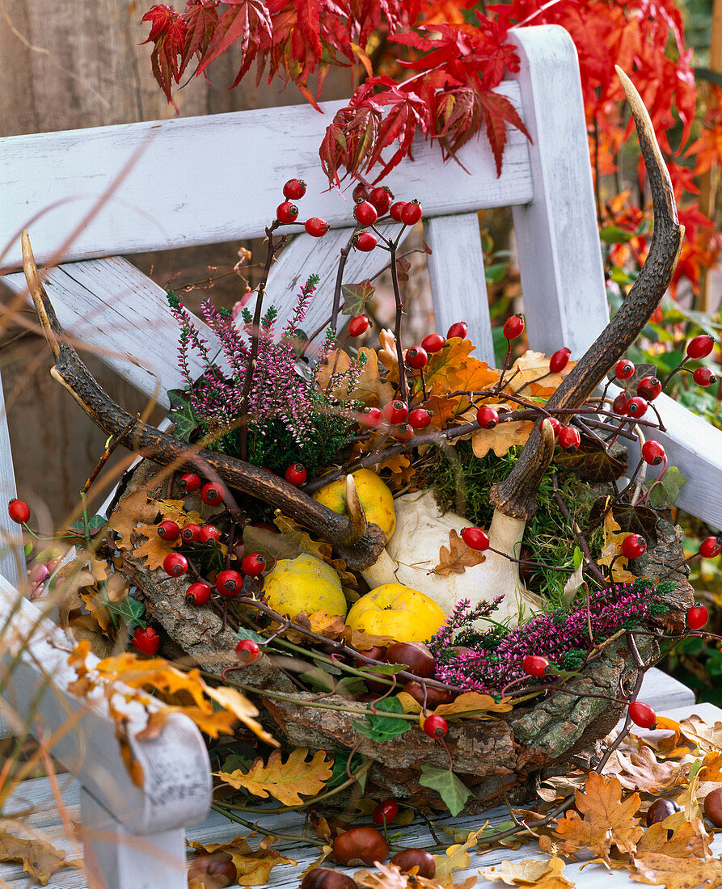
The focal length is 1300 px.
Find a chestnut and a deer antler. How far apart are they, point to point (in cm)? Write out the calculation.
Chestnut: pixel (360, 846), depth ≈ 68.1 cm
Deer antler: pixel (618, 326), depth ≈ 77.0 cm
Offset across the image ≈ 32.1 cm
Depth offset = 77.0 − 68.1 = 8.9 cm
Total distance = √(offset across the image² + depth offset²) = √(32.1² + 8.9²) = 33.3 cm
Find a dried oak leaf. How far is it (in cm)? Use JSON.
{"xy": [284, 776], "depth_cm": 69.5}
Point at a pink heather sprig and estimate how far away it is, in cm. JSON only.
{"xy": [534, 638], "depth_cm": 69.7}
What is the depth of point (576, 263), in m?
0.910
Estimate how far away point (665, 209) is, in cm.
77.5
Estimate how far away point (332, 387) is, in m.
0.771
